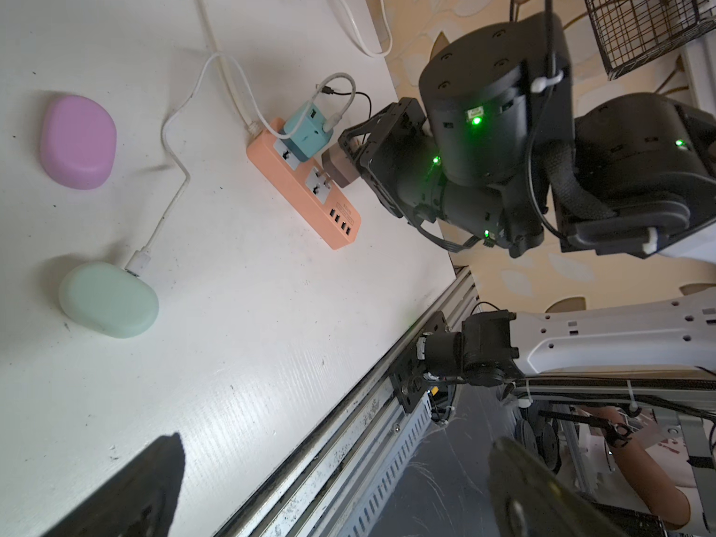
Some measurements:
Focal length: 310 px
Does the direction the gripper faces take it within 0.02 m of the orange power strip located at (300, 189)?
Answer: no
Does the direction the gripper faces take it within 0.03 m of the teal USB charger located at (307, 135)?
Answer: no
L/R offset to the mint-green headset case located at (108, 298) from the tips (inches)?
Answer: In the left-right direction, the mint-green headset case located at (108, 298) is displaced from the claw by 5.9 in to the left.
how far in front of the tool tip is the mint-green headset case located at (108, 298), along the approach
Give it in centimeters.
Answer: The axial distance from the jaws to the mint-green headset case located at (108, 298) is 11.8 cm.
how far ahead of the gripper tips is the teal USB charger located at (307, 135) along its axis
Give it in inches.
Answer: Counting only the direction the gripper points, the teal USB charger located at (307, 135) is ahead of the jaw tips by 11.4 in.
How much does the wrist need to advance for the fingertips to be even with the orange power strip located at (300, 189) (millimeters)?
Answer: Along the tool axis, the orange power strip located at (300, 189) sits beyond the tool tip by 297 mm.
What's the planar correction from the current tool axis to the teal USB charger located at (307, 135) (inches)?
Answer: The alignment correction needed for the teal USB charger located at (307, 135) in gripper coordinates is 1.1 in to the left and 2.4 in up.
